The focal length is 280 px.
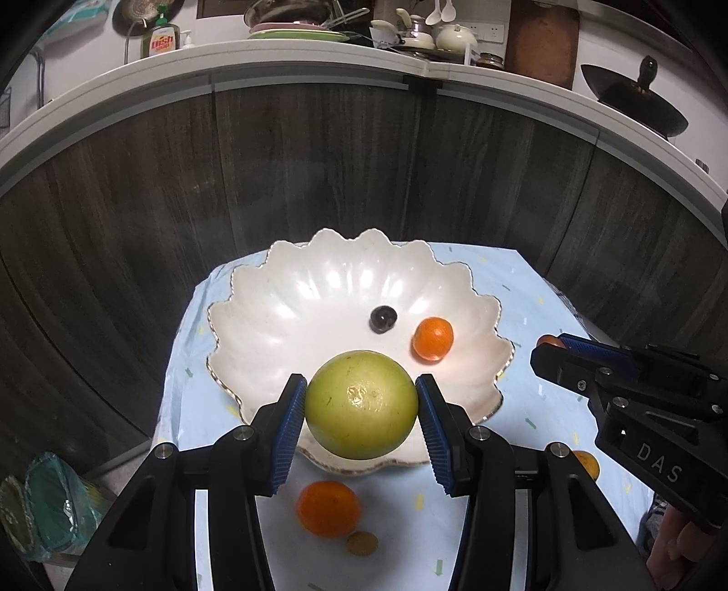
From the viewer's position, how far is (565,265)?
0.43 meters

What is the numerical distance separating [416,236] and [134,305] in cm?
65.6

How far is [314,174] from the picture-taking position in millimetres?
460

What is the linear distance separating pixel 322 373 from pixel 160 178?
14.84 inches

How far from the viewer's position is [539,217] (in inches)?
16.94

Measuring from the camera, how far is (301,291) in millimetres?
328

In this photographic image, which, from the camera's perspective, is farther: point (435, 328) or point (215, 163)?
point (215, 163)

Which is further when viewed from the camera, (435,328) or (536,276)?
(536,276)

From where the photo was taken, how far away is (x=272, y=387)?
243mm

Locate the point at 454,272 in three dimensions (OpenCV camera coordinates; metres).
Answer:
(0.111, -0.043, 0.316)

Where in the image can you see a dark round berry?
(382, 318)

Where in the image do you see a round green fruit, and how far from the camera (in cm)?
(361, 404), 9.4 cm

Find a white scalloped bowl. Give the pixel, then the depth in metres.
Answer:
[291,318], 0.313 metres

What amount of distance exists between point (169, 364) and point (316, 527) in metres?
0.23

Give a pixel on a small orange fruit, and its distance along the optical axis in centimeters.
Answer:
(432,338), 26.5 centimeters

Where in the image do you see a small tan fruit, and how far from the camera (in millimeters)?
(362,543), 151 millimeters

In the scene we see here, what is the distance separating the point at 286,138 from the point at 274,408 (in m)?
0.43

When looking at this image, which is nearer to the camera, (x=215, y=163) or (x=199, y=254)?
(x=215, y=163)

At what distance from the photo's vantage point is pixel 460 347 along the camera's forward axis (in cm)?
28.4

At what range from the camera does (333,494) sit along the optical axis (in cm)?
16.4

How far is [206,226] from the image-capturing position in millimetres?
380

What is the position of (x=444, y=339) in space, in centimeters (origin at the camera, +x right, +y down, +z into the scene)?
(8.2, 3.0, 26.4)
